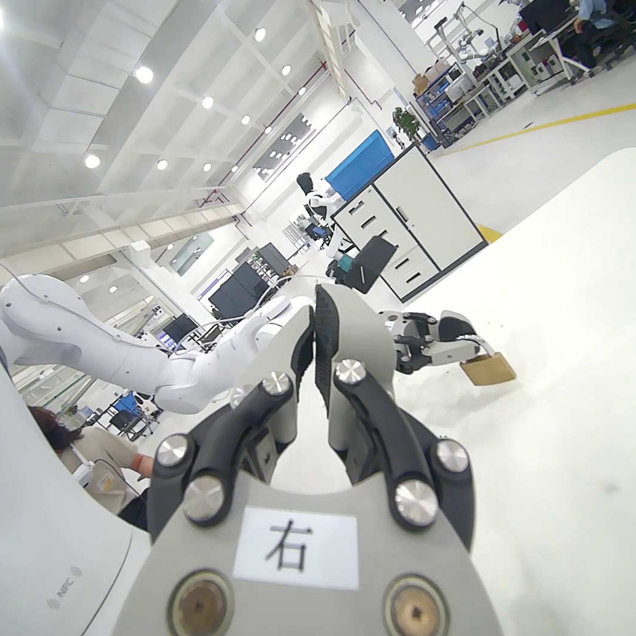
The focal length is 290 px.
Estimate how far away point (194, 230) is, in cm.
566.8
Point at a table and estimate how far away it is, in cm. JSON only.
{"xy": [573, 271], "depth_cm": 33.7}
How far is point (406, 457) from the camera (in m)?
0.064
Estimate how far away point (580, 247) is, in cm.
35.6
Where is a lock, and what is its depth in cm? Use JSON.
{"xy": [489, 367], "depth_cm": 30.2}
